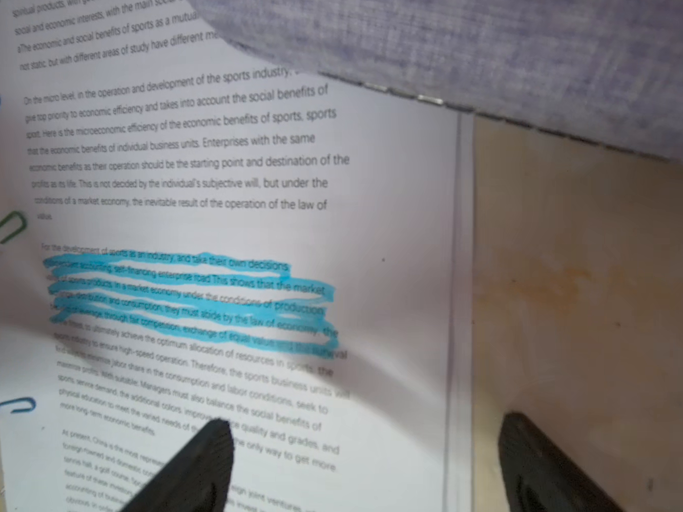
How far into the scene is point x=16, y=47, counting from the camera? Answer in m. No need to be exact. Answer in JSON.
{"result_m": 0.15}
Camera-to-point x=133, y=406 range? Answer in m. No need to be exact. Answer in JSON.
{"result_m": 0.16}
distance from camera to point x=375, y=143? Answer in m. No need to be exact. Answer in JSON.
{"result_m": 0.10}
